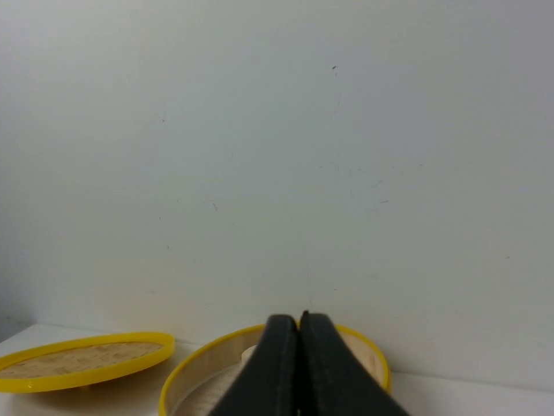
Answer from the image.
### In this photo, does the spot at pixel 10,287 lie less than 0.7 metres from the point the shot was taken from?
Nope.

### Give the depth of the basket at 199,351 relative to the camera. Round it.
Around 66 centimetres.

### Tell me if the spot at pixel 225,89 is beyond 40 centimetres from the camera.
Yep.

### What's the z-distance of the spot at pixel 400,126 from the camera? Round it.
Around 57 centimetres.

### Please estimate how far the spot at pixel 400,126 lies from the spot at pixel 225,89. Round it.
Around 22 centimetres.

